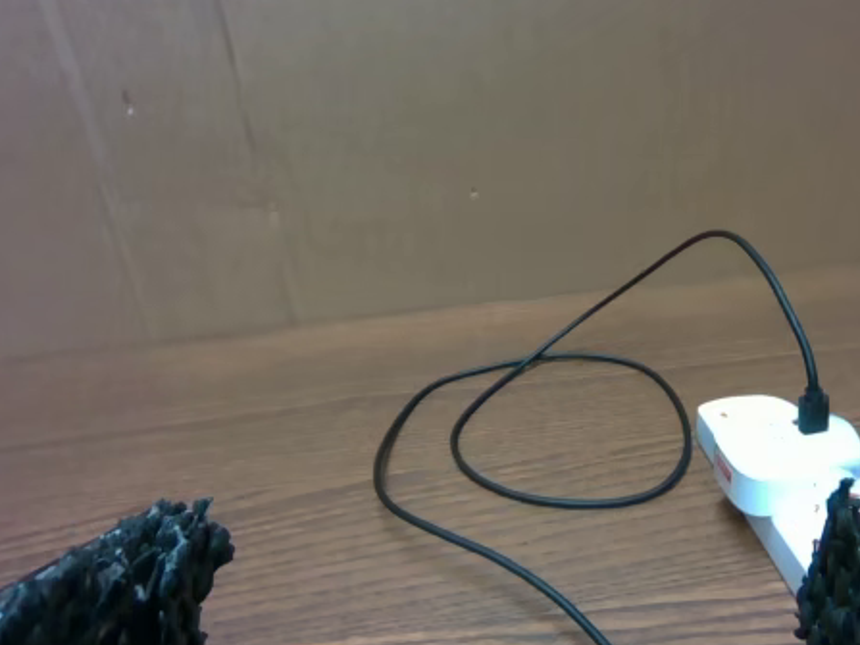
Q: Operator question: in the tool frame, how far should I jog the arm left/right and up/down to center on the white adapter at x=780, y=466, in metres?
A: 0.126 m right, 0.123 m down
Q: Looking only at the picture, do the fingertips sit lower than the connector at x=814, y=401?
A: Yes
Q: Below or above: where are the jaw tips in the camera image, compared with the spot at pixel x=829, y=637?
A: Above
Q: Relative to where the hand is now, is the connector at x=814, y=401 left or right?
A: Right
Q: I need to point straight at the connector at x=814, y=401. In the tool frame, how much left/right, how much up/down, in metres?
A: 0.145 m right, 0.097 m down
